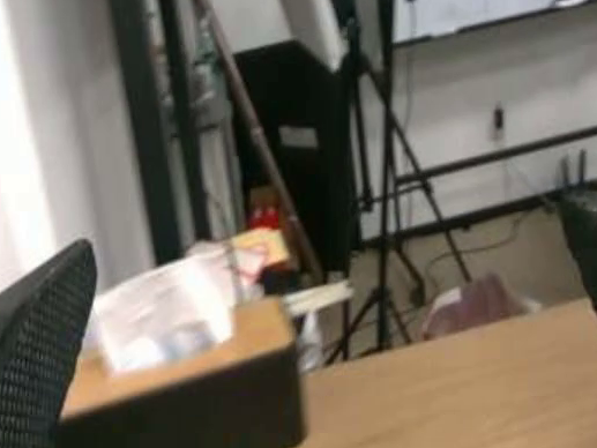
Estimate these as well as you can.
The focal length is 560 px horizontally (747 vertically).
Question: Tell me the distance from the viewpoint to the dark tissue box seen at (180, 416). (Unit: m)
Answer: Maybe 0.50 meters.

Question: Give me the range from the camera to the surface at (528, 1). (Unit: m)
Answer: Looks like 2.37 meters.

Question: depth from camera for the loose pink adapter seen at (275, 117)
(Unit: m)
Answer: I can't answer that: there isn't a loose pink adapter in the photo.

